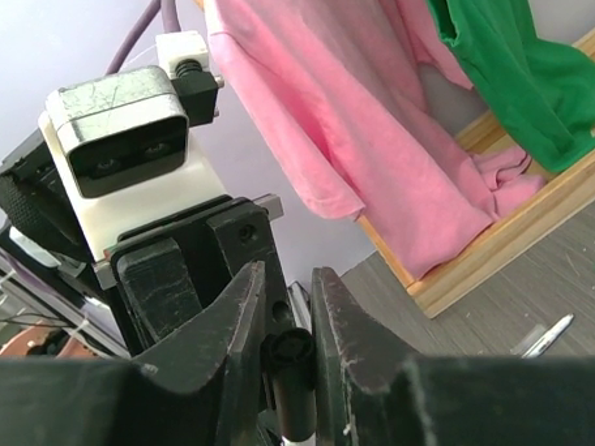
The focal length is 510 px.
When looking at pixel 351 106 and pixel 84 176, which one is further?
pixel 351 106

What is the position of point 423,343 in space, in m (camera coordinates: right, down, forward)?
(0.153, 0.147, 0.627)

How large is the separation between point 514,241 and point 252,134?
0.382 meters

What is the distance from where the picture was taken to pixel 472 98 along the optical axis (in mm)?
781

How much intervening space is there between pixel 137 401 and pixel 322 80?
495mm

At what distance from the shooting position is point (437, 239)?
0.597 metres

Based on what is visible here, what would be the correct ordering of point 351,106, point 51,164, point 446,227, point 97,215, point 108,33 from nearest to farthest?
1. point 97,215
2. point 51,164
3. point 351,106
4. point 446,227
5. point 108,33

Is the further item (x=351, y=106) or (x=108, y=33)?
(x=108, y=33)

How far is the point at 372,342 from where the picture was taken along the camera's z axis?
88 millimetres

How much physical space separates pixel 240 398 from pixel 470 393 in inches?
1.91

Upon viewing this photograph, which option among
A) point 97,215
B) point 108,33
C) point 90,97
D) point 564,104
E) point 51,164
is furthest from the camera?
point 564,104

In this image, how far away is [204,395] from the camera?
0.155 ft

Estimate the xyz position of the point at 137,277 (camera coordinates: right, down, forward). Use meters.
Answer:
(-0.056, 0.019, 0.180)

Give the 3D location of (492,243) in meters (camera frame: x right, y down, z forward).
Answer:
(0.232, 0.024, 0.610)

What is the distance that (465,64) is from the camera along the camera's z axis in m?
0.516

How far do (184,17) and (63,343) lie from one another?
53.1cm

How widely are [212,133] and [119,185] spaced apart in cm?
54.9

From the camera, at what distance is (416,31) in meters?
0.697

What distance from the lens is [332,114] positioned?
50.2 centimetres

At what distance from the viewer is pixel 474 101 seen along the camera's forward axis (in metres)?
0.784

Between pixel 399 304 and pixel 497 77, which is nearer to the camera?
pixel 497 77

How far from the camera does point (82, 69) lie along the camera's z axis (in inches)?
26.38

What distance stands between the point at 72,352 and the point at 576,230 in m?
0.746
